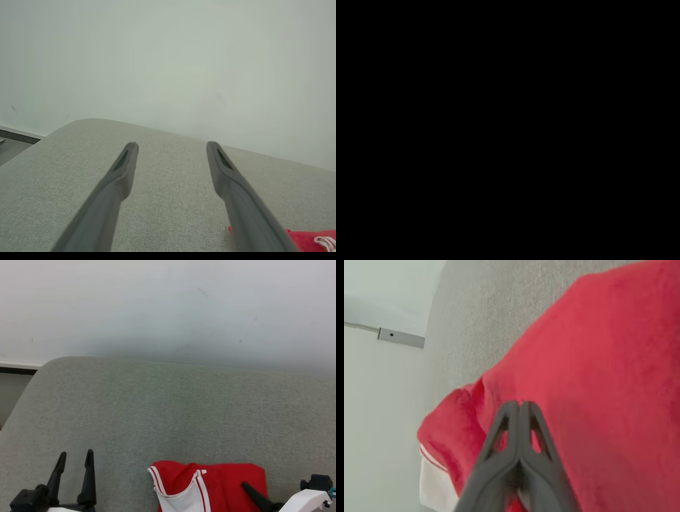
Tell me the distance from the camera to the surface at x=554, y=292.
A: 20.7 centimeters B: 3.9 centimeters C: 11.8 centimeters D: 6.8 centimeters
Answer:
A
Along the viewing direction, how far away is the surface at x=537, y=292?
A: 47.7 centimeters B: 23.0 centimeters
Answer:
B
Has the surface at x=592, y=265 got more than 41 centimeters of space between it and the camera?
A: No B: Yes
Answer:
A
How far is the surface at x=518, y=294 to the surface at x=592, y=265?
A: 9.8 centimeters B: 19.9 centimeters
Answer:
A
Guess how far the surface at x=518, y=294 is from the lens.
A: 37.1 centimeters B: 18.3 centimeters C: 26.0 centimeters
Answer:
C
